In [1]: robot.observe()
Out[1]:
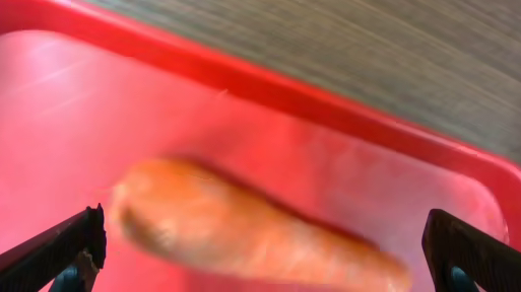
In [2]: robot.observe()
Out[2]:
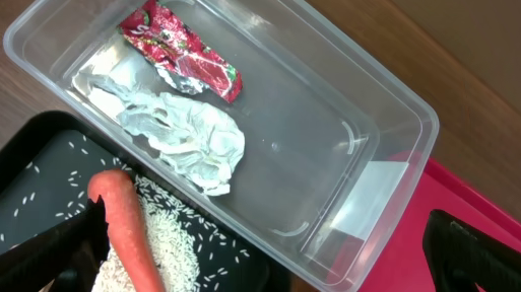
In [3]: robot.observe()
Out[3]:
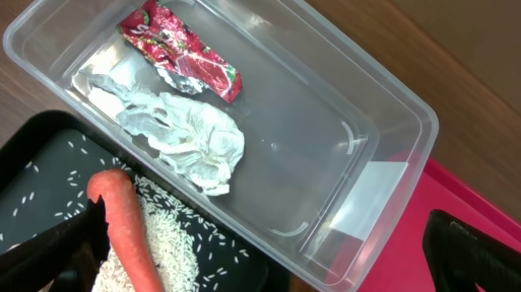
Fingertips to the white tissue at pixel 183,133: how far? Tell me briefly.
Looks like 22.8 centimeters.
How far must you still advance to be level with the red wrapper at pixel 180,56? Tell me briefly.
Around 26.2 centimeters to go.
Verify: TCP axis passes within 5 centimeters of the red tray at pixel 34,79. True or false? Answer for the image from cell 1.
false
